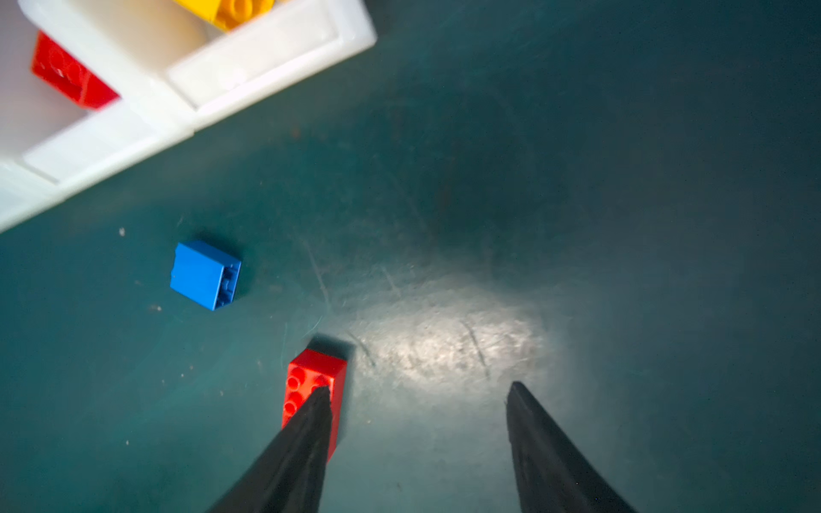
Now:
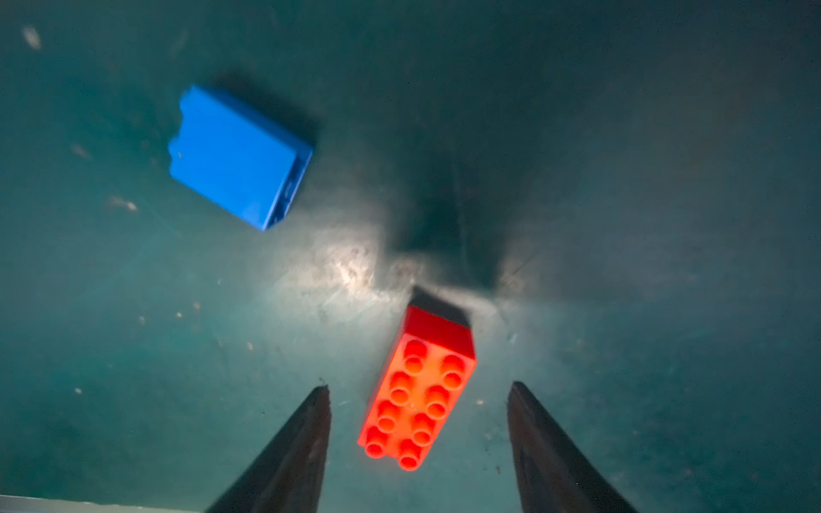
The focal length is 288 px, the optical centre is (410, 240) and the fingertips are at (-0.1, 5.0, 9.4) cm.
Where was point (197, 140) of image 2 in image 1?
[180, 267]
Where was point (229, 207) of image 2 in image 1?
[197, 300]
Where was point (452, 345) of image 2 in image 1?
[321, 369]
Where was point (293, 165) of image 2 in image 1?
[224, 271]
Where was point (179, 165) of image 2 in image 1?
[174, 281]
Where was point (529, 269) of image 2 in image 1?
[369, 313]
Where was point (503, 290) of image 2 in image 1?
[358, 329]
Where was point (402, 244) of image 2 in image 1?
[295, 308]
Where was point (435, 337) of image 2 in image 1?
[309, 365]
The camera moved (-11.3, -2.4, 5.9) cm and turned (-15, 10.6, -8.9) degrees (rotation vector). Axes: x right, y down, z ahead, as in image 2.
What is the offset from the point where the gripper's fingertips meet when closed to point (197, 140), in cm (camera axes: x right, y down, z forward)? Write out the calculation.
In image 1: (180, 267)
Lens distortion: small
Corrected for the turn = (180, 267) rotated by (15, -10.6, 8.9) degrees = (72, 139)
Shift in x = 72 - 197 = -125 px
Pixels from centre = 72 - 410 = -338 px
Depth = (focal length · move right - pixels from centre · move ahead) / shift = (288 · (-11.3) - (-338) · 5.9) / (-125) = (-3254.4 - (-1994.2)) / (-125) = -1260.2 / (-125) = 10.1 cm
Right of the camera ≈ -7.5 cm
Down from the camera ≈ -3.3 cm
From the fingertips = (right, down, depth) - fingertips = (-7.5, -3.3, 10.1) - (-0.1, 5.0, 9.4) = (-7.4, -8.3, 0.7) cm
Between the fingers? no
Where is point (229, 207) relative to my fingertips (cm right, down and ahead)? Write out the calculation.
In image 1: (197, 300)
Lens distortion: small
Corrected for the turn = (197, 300) rotated by (15, -10.6, 8.9) degrees = (100, 184)
Shift in x = 100 - 229 = -129 px
Pixels from centre = 100 - 410 = -310 px
Depth = (focal length · move right - pixels from centre · move ahead) / shift = (288 · (-11.3) - (-310) · 5.9) / (-129) = (-3254.4 - (-1829)) / (-129) = -1425.4 / (-129) = 11.0 cm
Right of the camera = (x - centre x) · depth / focal length = (229 - 410) · 11.0 / 288 = -6.9 cm
Down from the camera = (y - centre y) · depth / focal length = (207 - 240) · 11.0 / 288 = -1.3 cm
From the fingertips = (right, down, depth) - fingertips = (-6.9, -1.3, 11.0) - (-0.1, 5.0, 9.4) = (-6.8, -6.3, 1.6) cm
Between the fingers? no
